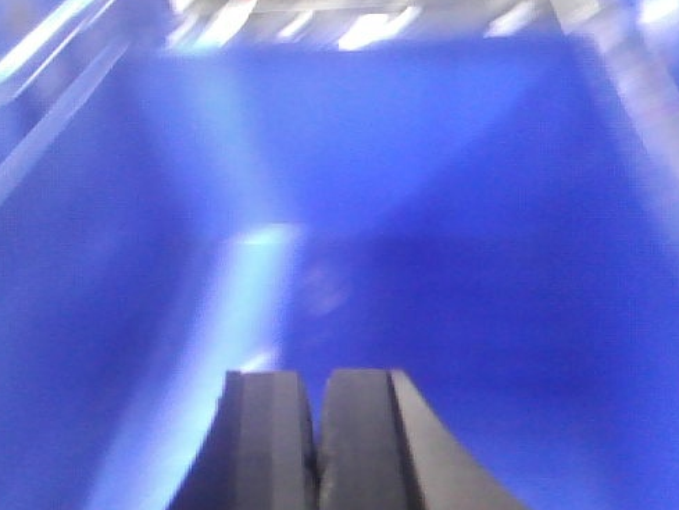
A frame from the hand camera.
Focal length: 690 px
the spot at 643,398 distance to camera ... 341 mm
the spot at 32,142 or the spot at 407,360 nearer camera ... The spot at 32,142
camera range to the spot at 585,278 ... 435 mm
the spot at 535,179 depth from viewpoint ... 535 mm
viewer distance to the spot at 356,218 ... 567 mm
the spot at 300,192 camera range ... 557 mm
